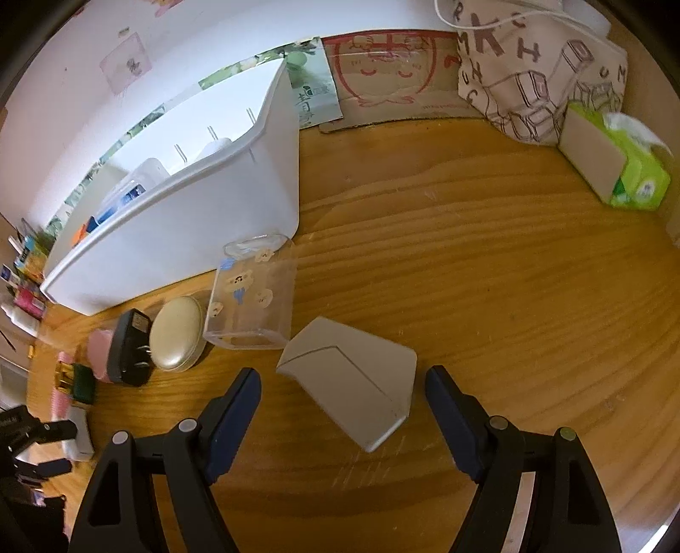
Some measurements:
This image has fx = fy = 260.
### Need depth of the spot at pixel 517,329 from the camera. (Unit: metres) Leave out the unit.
0.120

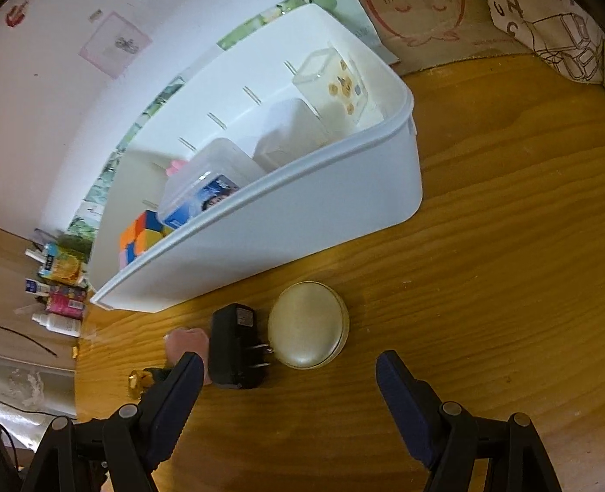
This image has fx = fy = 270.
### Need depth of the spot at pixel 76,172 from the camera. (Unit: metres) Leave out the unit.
0.316

